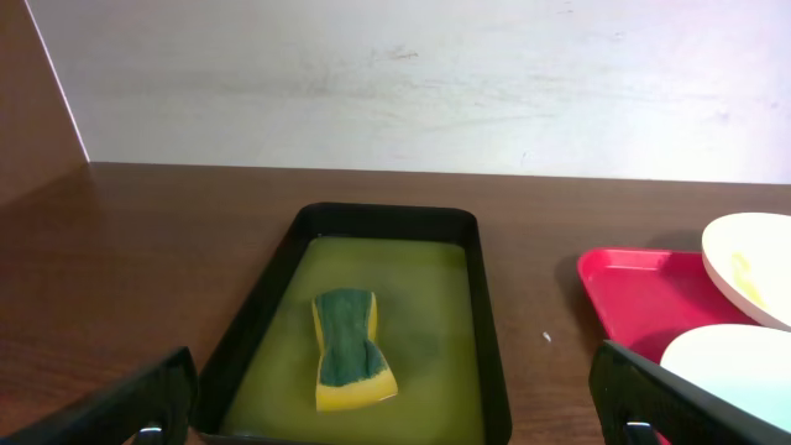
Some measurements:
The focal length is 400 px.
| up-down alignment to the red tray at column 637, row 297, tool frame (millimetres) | down by 154 |
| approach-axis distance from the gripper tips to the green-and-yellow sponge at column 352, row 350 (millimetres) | 144 |
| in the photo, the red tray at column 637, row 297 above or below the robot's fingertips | above |
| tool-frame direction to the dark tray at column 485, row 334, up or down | down |
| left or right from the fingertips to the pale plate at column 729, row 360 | right |
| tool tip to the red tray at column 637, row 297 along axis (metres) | 0.235 |
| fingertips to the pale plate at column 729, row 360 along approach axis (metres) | 0.157 |
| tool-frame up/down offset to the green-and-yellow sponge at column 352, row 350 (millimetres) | down by 132 |
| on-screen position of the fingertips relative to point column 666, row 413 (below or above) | above |
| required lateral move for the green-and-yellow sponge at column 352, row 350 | left |
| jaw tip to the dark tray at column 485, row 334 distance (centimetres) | 22.5 |
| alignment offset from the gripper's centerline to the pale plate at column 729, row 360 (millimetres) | right by 256, down by 155 |
